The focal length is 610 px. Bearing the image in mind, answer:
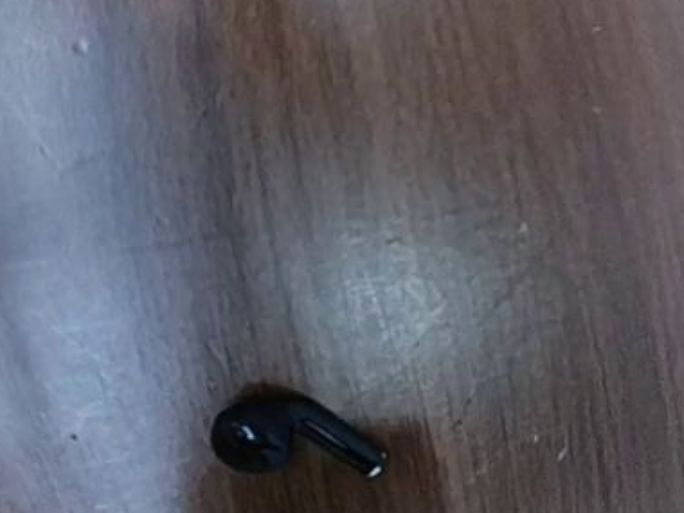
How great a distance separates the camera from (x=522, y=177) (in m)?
0.118

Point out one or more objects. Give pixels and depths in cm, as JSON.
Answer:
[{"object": "counter", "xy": [582, 99], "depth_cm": 11.9}, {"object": "black earbud", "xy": [296, 440], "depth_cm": 11.5}]

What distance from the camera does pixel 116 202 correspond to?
0.109 meters

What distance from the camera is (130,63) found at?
0.355ft

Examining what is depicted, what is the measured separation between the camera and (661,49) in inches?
4.77

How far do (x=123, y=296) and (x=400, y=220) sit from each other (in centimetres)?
5.4

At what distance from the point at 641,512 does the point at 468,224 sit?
0.272ft

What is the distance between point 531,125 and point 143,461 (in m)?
0.103

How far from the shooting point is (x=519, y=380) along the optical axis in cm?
12.0

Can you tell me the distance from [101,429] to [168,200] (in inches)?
1.83

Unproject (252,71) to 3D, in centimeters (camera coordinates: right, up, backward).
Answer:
(-1.7, 3.5, -11.1)

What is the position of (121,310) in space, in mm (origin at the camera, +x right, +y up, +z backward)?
(-42, -10, -110)

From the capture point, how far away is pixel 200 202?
0.111 m

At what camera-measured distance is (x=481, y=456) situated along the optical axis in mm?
120

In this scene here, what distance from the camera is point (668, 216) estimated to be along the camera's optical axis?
12.3 cm
